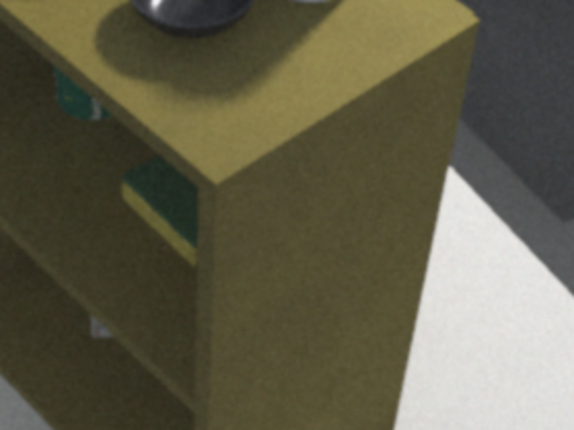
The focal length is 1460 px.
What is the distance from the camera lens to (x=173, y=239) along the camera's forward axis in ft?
4.026

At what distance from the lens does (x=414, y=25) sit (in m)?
1.048

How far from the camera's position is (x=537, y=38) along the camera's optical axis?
247.6 centimetres

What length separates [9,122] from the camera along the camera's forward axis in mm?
1327

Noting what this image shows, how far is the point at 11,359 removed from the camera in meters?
1.465

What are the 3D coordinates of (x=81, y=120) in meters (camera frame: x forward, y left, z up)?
(1.334, 0.189, 0.087)

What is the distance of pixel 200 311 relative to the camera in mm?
1042

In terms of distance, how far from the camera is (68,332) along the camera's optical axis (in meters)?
1.492

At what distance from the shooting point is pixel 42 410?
142.5 cm

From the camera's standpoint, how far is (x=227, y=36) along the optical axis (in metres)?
1.030
